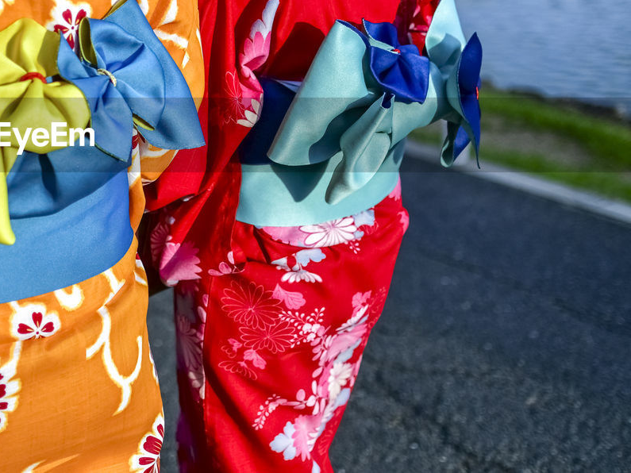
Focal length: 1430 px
**Does the blue fabric bow located at <381, 100> measure less than 0.6 metres from side to side? Write 1 for yes and 0 for no.**
1

**Is it the blue fabric bow located at <381, 100> or the obi bow knot located at <36, 102> that's closer to the camera?**
the obi bow knot

